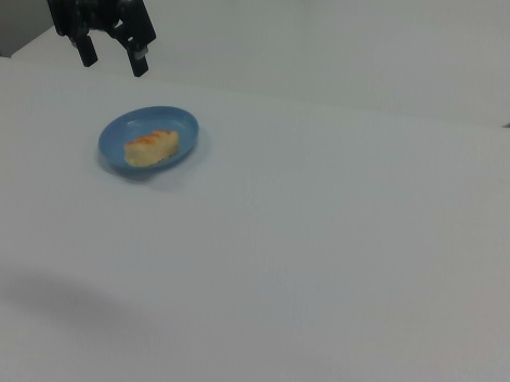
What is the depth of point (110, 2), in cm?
77.1
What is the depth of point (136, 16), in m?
0.77
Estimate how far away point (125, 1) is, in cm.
75.6
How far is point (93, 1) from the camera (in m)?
0.78
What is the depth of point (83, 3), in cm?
79.6
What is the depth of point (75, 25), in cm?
82.2
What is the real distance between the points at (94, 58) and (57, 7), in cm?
8.6
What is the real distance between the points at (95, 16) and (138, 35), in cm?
5.9
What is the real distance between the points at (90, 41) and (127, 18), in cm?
12.1
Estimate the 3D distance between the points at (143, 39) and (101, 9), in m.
0.06
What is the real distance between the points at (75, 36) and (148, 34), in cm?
11.5
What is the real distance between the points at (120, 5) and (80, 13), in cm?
6.8
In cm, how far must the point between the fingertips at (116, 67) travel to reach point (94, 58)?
4.4
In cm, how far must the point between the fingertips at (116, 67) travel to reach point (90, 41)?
5.3
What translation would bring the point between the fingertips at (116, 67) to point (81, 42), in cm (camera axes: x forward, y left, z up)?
0.3, 4.6, 3.3
